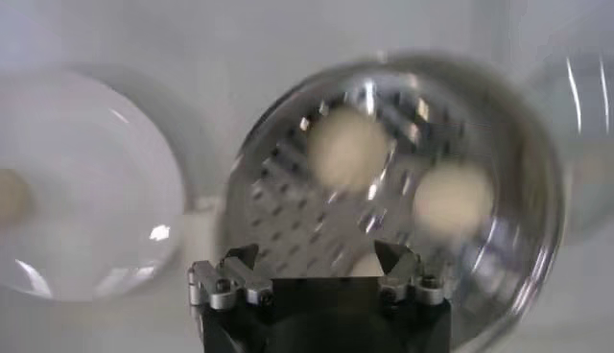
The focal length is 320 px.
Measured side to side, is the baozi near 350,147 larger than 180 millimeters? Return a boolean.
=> False
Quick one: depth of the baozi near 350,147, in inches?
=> 10.7 inches.
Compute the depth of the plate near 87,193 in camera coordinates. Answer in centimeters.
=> 43.0 centimeters.
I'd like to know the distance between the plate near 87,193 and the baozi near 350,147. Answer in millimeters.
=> 377 millimeters.
